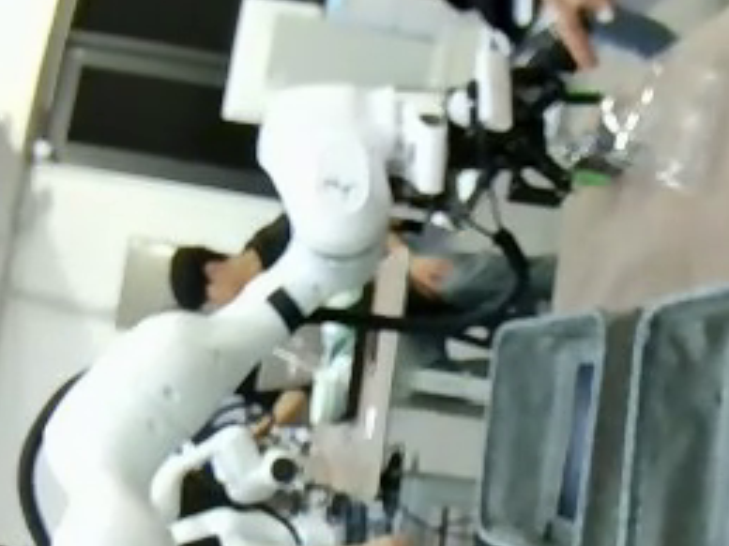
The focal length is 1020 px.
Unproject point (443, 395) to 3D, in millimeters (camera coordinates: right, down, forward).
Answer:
(226, 352, 2965)

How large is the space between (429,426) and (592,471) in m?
2.22

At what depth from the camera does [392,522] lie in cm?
241.9

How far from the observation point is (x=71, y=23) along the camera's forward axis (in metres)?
6.44

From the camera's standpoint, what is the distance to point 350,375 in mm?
2590

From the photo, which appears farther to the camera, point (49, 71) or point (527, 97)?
point (49, 71)

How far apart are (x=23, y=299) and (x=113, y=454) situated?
546.6cm

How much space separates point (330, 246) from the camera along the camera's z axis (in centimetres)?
102.6

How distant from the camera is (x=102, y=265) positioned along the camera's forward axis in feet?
20.22

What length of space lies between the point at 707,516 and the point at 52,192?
5.97 m

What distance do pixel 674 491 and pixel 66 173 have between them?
19.600 feet

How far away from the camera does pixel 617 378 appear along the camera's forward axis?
794 millimetres

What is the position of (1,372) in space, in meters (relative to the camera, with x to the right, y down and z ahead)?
(-2.194, 0.551, 5.955)

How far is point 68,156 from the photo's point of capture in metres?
6.26

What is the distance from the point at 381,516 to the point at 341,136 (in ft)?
5.27

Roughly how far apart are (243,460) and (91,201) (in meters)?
4.18

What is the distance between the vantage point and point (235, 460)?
2.42 meters

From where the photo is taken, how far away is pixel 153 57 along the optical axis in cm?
644.0

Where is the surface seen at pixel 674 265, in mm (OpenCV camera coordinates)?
(271, -10, 880)
